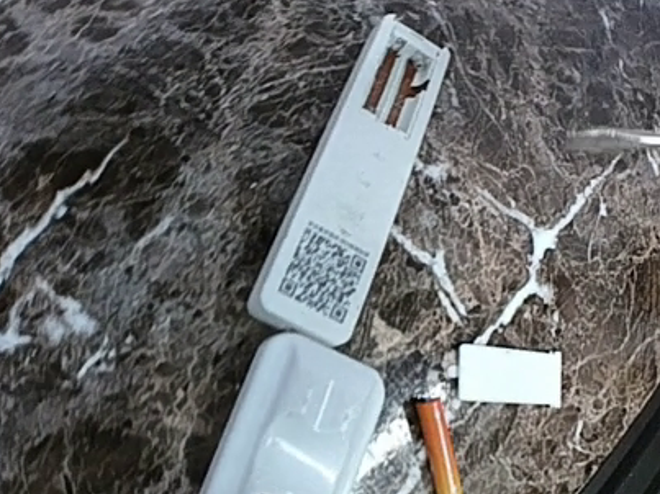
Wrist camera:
In the camera's view, should the gripper head left or right to get from the white casing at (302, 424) to the orange battery at (429, 408)?
Options: left | right
right
Which of the orange battery at (429, 408) or the white casing could be slid left, as the camera sees it, without getting any closer to the other?
Options: the orange battery | the white casing
the white casing
